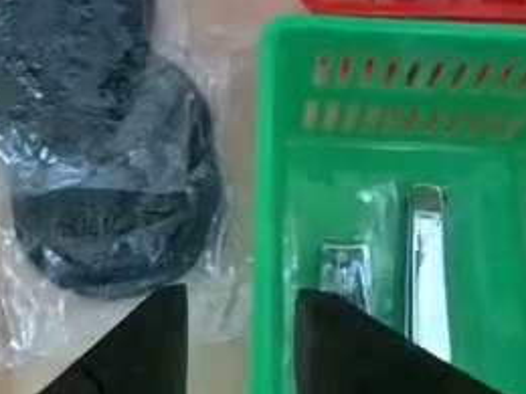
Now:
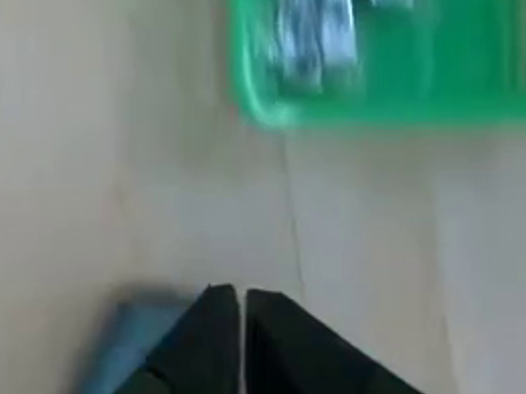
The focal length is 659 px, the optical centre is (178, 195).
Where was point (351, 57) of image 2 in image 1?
out of view
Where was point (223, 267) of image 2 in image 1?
out of view
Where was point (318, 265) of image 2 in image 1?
out of view
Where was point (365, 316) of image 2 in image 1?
out of view
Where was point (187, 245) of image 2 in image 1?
out of view
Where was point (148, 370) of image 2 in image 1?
on the gripper
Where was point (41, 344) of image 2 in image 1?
out of view
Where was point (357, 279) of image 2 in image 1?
out of view
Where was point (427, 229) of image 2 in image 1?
out of view
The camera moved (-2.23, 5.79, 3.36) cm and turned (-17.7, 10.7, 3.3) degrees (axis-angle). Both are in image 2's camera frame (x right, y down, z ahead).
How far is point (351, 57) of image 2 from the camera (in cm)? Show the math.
In image 1: out of view, so can't triangulate
Depth by eye ≈ 19.2 cm
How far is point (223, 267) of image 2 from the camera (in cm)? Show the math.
In image 1: out of view, so can't triangulate
Depth by eye ≈ 19.1 cm
